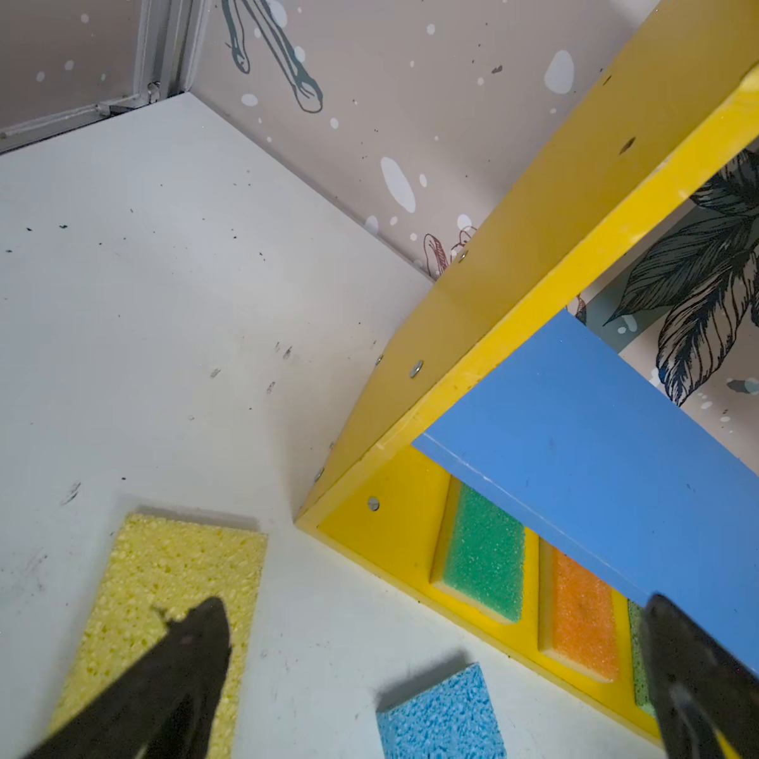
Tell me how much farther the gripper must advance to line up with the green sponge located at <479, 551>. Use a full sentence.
The approach depth from the fingertips to the green sponge located at <479, 551> is about 16.9 cm.

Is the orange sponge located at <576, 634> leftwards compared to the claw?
No.

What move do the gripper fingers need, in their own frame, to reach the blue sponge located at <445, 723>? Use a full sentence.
The TCP reaches the blue sponge located at <445, 723> after a tool-frame translation of 1.0 cm to the right, 21.2 cm down and 8.3 cm forward.

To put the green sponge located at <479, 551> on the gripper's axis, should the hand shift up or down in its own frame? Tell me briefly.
You'd move down.

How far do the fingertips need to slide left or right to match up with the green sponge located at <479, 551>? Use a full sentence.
Seen from the wrist camera, the green sponge located at <479, 551> is offset from the fingertips by 3.8 cm to the right.

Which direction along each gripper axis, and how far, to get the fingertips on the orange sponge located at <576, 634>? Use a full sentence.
It's 11.5 cm to the right, 23.5 cm down and 15.0 cm forward in the gripper's frame.

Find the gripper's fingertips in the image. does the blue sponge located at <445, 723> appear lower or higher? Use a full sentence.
In the image, the blue sponge located at <445, 723> appears lower than the gripper's fingertips.

